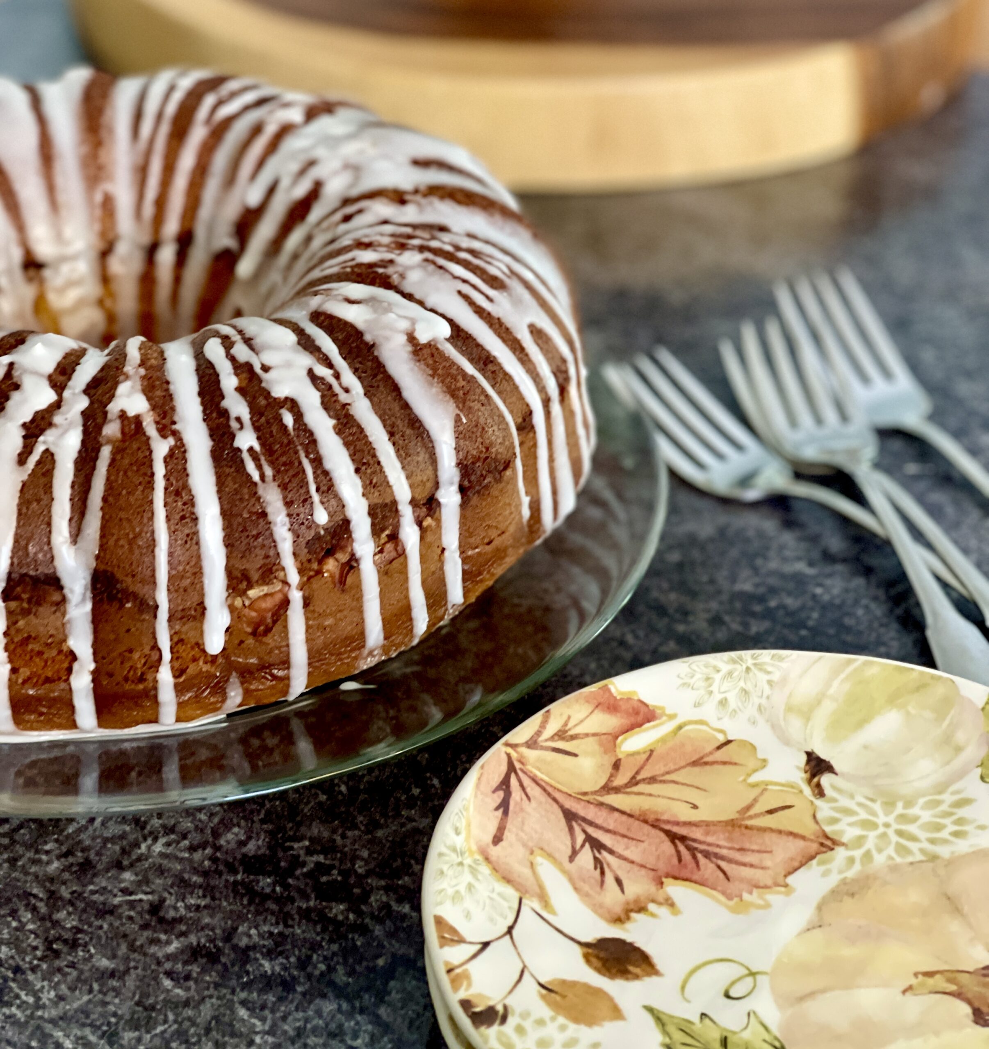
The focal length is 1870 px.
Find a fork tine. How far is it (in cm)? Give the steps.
Location: (832, 355)
Edges: (803, 277), (856, 421)
Apparent size = √((856 - 803)² + (421 - 277)²) = 153 px
Actual size ≈ 5.1 cm
Depth = focal length · actual size / apparent size = 1870 · 5.1 / 153 = 62.3 cm
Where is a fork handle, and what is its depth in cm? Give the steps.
Location: (866, 523)
Edges: (784, 482), (980, 605)
Apparent size = √((980 - 784)² + (605 - 482)²) = 231 px
Actual size ≈ 6.9 cm
Depth = focal length · actual size / apparent size = 1870 · 6.9 / 231 = 55.9 cm
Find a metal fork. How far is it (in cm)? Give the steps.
Location: (725, 444)
Edges: (605, 365), (964, 592)
Apparent size = √((964 - 605)² + (592 - 365)²) = 425 px
Actual size ≈ 13.4 cm
Depth = focal length · actual size / apparent size = 1870 · 13.4 / 425 = 59.0 cm
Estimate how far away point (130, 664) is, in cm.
45.2
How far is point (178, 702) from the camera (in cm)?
45.8
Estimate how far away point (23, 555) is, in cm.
44.0
